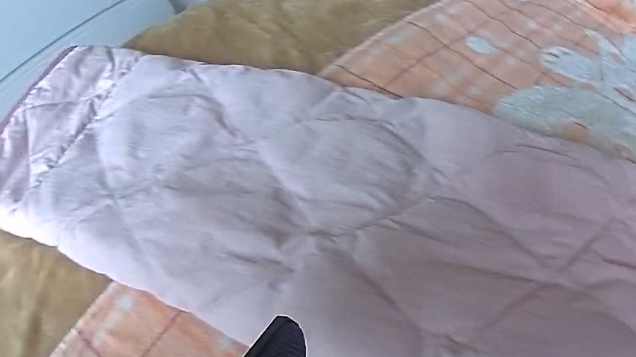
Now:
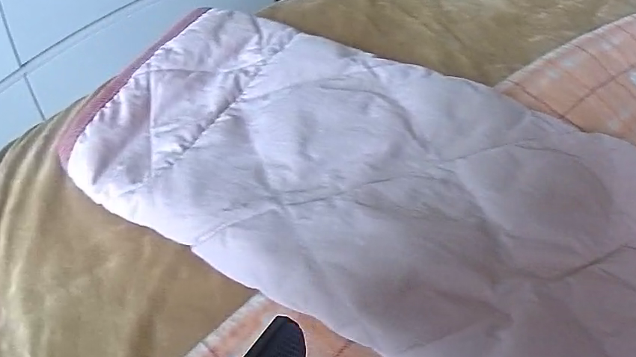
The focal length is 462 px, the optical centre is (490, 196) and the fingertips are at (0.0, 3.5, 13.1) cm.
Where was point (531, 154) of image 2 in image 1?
[330, 125]
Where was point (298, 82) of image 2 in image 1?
[136, 97]
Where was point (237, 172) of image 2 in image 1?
[85, 178]
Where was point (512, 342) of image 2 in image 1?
[292, 292]
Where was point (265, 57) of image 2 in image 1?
[115, 81]
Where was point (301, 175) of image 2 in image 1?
[132, 172]
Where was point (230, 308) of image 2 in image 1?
[94, 296]
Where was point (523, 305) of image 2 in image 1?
[305, 258]
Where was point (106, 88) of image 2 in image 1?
out of view
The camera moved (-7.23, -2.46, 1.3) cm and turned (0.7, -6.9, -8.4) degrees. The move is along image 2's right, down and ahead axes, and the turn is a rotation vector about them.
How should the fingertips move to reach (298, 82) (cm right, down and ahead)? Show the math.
In image 1: (136, 97)
Lens distortion: too large to triangulate
Depth ≈ 22.2 cm
Right of the camera ≈ -10.0 cm
Down from the camera ≈ -6.0 cm
Offset = (right, down, depth) − fingertips = (-10.0, -6.0, 22.2) − (0.0, 3.5, 13.1) = (-10.0, -9.5, 9.1) cm
Would the fingertips close on that exact spot? no
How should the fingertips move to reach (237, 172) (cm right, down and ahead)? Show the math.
In image 1: (85, 178)
Lens distortion: too large to triangulate
Depth ≈ 17.8 cm
Right of the camera ≈ -10.9 cm
Down from the camera ≈ -1.0 cm
Offset = (right, down, depth) − fingertips = (-10.9, -1.0, 17.8) − (0.0, 3.5, 13.1) = (-10.9, -4.5, 4.7) cm
Would the fingertips close on that exact spot? no
